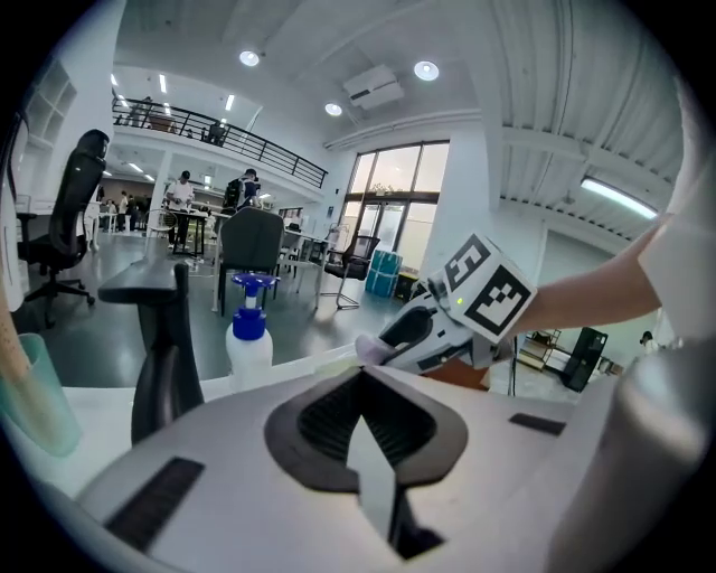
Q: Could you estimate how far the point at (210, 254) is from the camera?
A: Roughly 99.8 inches from the viewpoint.
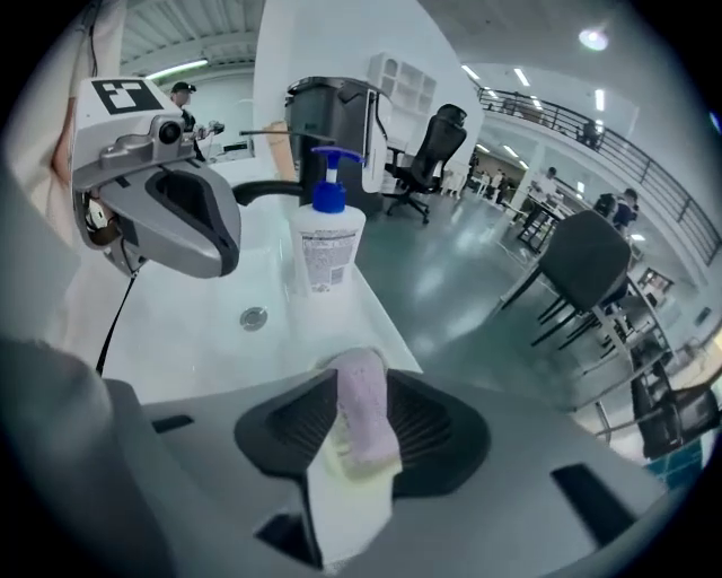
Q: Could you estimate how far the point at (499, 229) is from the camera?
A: Roughly 83.4 inches from the viewpoint.
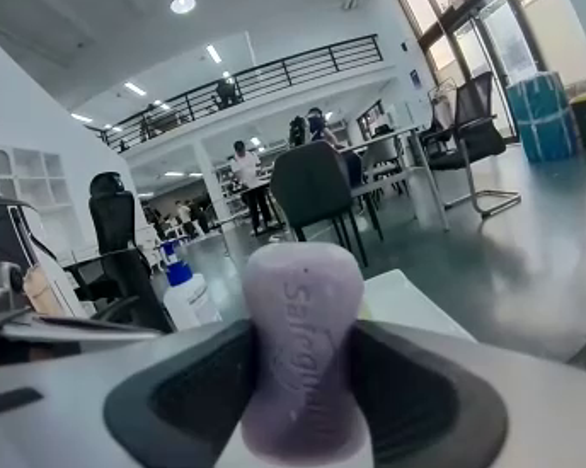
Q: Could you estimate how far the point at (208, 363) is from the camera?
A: Roughly 3.1 inches from the viewpoint.
